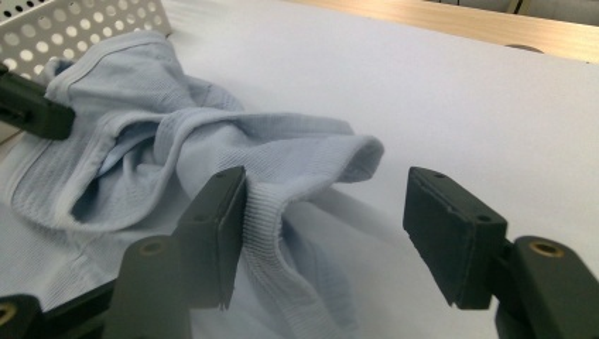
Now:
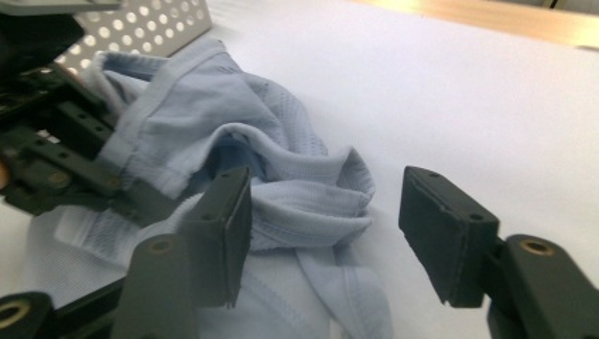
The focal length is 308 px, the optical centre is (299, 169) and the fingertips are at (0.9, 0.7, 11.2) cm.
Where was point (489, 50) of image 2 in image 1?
[429, 49]
